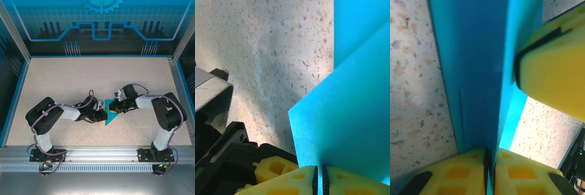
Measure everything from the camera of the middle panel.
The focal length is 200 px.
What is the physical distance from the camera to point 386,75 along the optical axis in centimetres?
6.2

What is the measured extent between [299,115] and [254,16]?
11.8 centimetres

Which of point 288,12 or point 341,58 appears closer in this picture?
point 341,58

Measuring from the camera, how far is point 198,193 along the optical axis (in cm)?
11.6

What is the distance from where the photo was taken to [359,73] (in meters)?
0.07

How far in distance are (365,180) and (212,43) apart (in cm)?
33.5

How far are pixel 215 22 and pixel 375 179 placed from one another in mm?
289

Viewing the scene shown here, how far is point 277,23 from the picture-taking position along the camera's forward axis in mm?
141

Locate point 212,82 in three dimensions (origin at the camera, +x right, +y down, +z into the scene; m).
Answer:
(-0.038, -0.007, 0.103)

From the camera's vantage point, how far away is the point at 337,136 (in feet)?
0.26

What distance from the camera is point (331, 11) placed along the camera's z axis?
0.09 m

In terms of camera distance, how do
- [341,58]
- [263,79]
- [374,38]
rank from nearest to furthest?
1. [374,38]
2. [341,58]
3. [263,79]

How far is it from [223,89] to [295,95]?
5.7 cm

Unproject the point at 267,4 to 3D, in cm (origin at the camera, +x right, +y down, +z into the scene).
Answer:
(-1.8, -6.6, 14.8)

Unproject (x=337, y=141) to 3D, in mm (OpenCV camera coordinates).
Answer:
(18, 18, 79)

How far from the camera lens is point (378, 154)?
2.88 inches

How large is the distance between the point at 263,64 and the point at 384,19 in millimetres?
127

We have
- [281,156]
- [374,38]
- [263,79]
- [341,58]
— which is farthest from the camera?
[263,79]

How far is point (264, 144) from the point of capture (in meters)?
0.15

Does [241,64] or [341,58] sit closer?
[341,58]

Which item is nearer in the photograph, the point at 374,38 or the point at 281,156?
the point at 374,38

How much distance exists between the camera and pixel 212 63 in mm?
396
